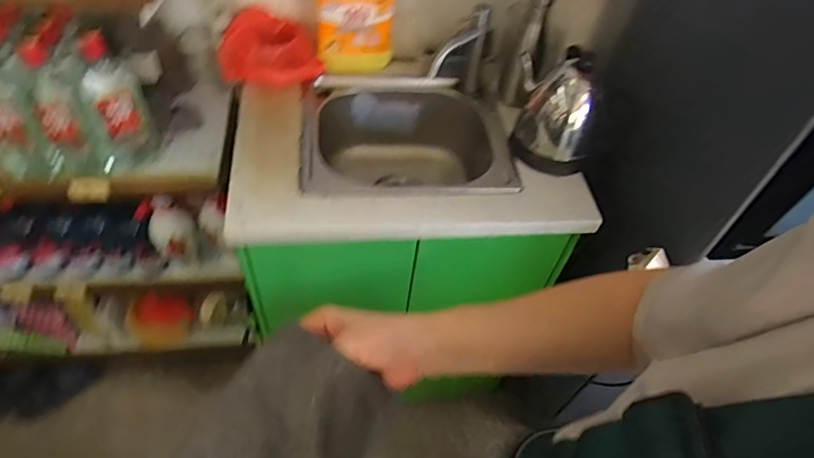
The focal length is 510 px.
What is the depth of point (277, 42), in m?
0.965
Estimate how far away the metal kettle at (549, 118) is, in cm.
87.0
